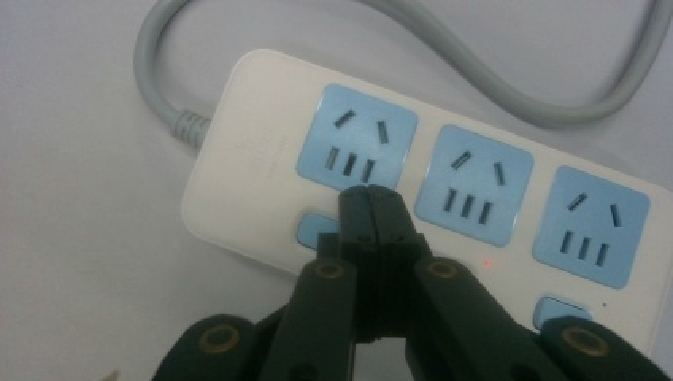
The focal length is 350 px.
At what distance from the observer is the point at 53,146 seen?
5.67 inches

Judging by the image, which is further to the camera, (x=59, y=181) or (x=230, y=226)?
(x=59, y=181)

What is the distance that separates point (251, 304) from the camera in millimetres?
141

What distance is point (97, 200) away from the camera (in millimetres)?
143

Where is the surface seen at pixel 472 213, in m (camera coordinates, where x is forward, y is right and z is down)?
(0.115, 0.045, 0.008)

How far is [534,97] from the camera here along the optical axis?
0.484 ft

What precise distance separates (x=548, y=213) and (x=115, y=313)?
0.169 meters

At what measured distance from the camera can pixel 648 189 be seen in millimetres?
116

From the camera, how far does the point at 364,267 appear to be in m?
0.075

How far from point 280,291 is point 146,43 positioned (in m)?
0.115

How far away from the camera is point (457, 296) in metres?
0.062

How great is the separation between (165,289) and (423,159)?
0.114m

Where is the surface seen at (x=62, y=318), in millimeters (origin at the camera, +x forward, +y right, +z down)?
(140, -112, 52)

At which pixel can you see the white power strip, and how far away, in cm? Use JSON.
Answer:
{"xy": [262, 150], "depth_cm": 11.6}

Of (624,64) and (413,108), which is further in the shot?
(624,64)

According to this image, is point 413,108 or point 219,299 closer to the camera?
point 413,108

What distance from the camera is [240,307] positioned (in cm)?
14.1

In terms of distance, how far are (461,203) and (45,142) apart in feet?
0.553
